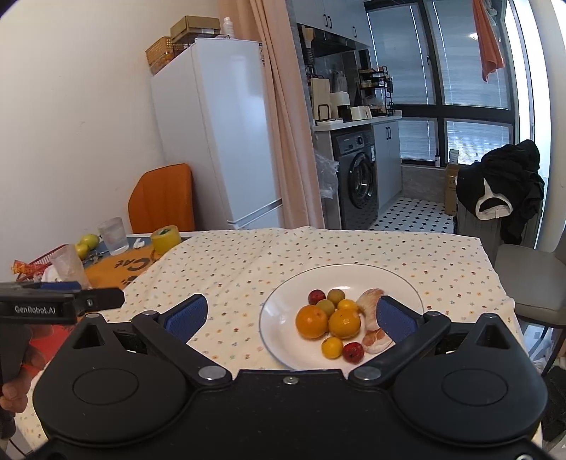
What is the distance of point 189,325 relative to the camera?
106 mm

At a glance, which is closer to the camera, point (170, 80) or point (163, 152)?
point (170, 80)

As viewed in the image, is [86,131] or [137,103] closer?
[86,131]

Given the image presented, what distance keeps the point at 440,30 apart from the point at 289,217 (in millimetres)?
2408

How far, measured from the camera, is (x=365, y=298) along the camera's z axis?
1.113ft

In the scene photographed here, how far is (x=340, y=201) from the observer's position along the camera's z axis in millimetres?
1764

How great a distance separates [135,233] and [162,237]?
812 mm

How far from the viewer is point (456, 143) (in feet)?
7.12

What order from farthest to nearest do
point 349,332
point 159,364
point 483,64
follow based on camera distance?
point 483,64 > point 349,332 > point 159,364

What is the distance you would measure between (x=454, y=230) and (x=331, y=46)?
170.9 cm

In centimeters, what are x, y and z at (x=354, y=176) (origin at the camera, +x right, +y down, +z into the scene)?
(45.7, -41.3, 183.5)

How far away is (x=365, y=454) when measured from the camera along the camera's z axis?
0.107 ft

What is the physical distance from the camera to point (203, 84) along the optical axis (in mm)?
913

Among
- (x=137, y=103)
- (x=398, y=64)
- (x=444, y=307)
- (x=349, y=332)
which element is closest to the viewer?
(x=349, y=332)

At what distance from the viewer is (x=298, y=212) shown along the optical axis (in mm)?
1410

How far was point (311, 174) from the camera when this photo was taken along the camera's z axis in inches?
54.79

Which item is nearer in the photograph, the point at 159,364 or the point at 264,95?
the point at 159,364

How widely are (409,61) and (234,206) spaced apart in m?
2.42

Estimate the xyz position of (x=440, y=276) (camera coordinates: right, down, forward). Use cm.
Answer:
(24.5, 6.9, 38.1)

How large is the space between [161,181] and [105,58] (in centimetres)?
82.5

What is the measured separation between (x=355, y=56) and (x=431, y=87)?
87.3cm

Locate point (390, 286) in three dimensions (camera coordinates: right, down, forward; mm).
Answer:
(140, 74, 348)

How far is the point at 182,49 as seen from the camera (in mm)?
1008
